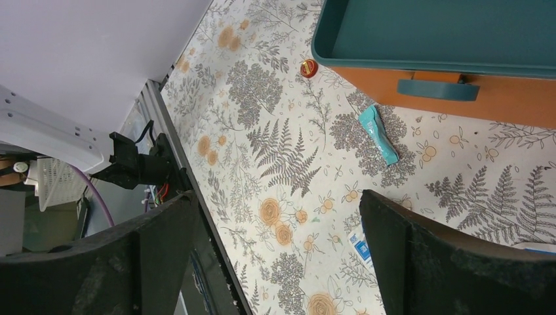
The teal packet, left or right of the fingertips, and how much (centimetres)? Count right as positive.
+10.5
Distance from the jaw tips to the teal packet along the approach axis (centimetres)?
17.1
